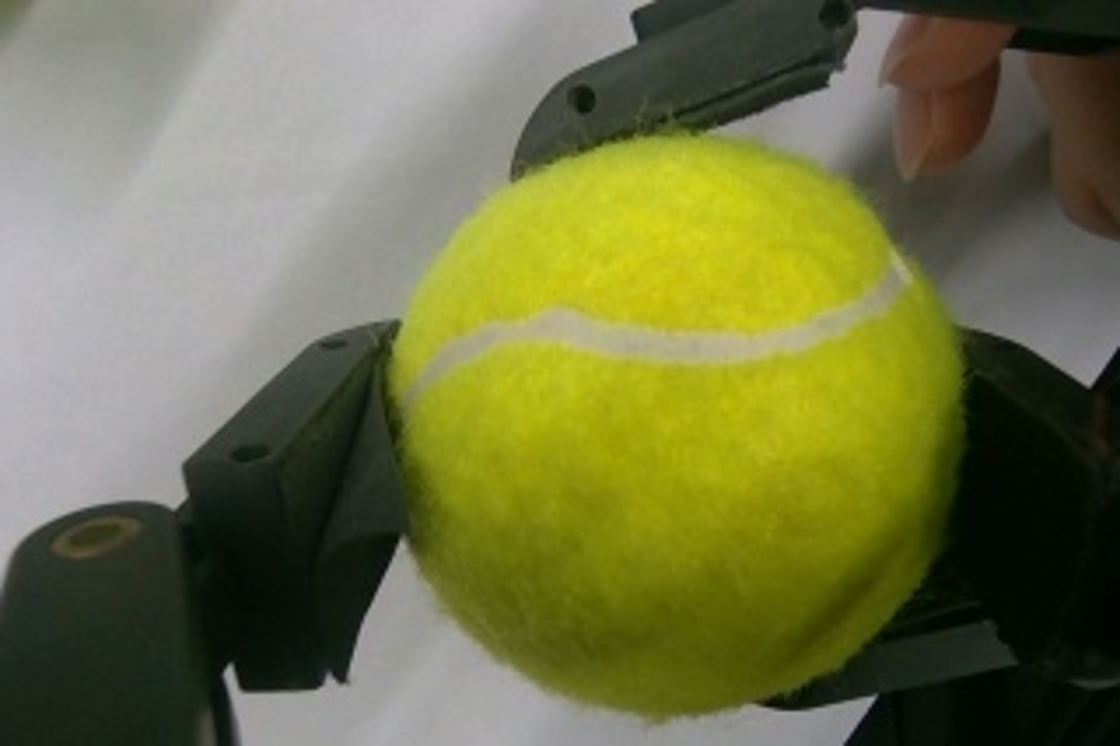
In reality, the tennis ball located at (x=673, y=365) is 0.053 m wide.
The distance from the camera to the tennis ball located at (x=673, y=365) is 0.059 m.
